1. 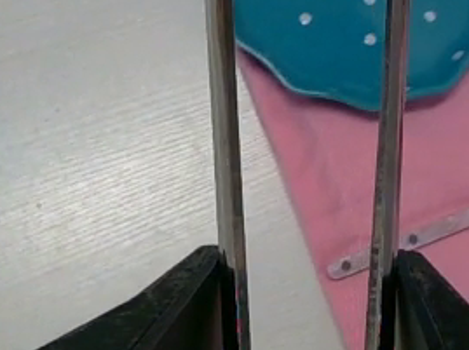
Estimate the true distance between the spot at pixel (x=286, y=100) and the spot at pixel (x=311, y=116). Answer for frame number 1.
1.8 cm
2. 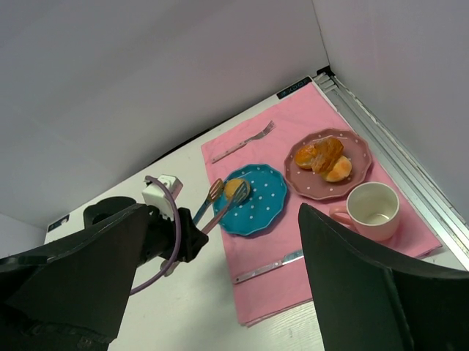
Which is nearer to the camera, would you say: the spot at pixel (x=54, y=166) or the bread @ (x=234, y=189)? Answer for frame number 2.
the bread @ (x=234, y=189)
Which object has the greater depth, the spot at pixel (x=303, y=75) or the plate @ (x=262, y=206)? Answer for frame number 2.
the spot at pixel (x=303, y=75)
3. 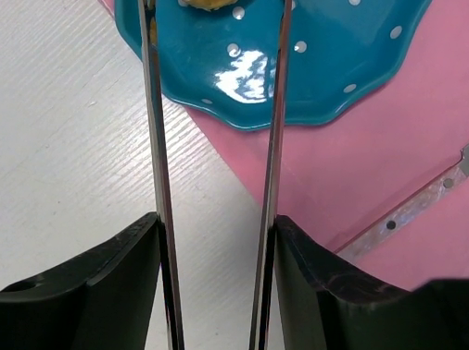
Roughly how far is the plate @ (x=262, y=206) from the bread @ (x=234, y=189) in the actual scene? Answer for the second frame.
7.9 cm
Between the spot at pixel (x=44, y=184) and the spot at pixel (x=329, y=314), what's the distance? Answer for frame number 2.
110.0 cm
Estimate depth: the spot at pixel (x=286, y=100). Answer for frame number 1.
43.2 cm
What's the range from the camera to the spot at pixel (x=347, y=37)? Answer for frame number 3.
23.4 cm
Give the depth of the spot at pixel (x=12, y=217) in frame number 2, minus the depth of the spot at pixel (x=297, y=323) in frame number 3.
93.7 cm
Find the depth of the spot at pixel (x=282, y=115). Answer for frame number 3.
23.4 cm
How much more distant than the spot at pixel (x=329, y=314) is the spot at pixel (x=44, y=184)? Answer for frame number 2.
86.2 cm
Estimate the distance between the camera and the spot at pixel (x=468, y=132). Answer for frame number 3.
24.1 cm
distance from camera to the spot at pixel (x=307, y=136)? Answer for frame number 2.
72.3 cm
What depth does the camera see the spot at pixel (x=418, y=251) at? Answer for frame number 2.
48.8 cm
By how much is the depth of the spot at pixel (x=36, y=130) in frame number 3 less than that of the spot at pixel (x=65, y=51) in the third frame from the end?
18.4 cm
